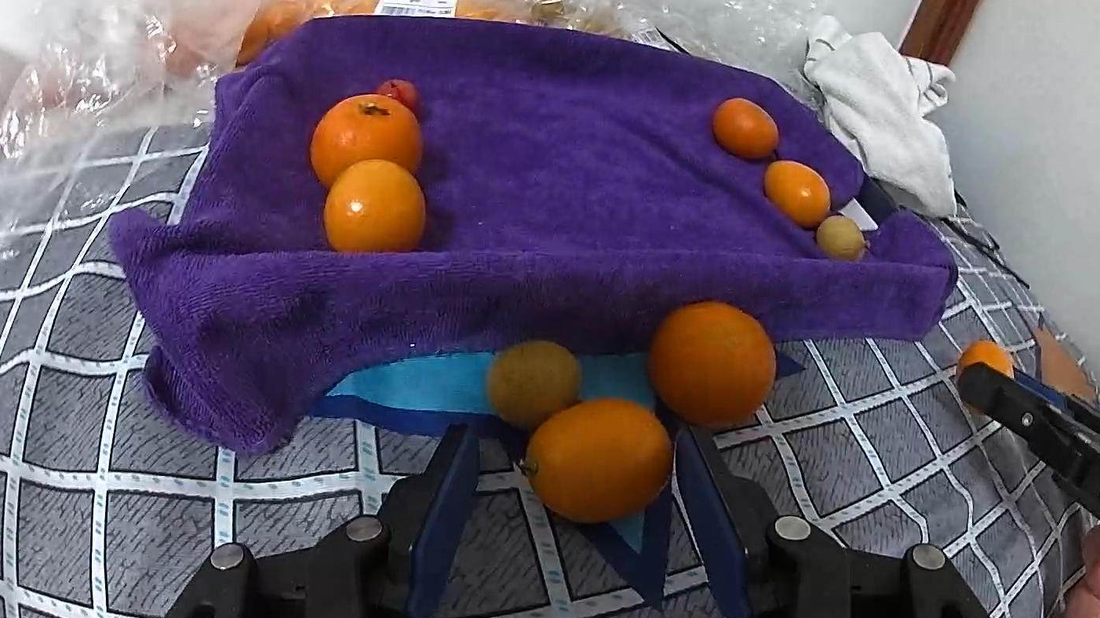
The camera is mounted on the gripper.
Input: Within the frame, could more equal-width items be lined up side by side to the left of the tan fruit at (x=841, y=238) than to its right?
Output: yes
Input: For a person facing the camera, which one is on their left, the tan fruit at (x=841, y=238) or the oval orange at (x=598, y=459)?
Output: the tan fruit
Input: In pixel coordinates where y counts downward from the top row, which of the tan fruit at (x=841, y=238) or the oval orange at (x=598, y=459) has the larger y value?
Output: the oval orange
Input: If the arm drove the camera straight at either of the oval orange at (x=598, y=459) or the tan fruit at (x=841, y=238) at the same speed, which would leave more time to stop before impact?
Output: the tan fruit
